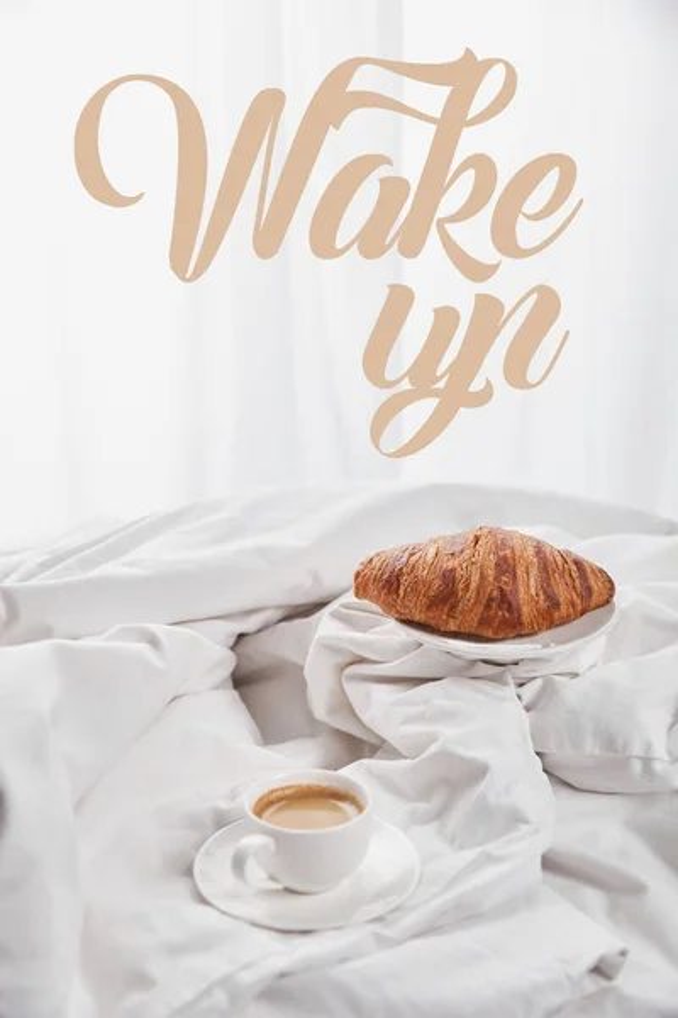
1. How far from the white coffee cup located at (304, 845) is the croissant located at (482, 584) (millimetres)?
257
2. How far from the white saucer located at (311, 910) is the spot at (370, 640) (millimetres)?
263
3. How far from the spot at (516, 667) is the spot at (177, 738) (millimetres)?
213
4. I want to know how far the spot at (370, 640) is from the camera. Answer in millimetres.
1228
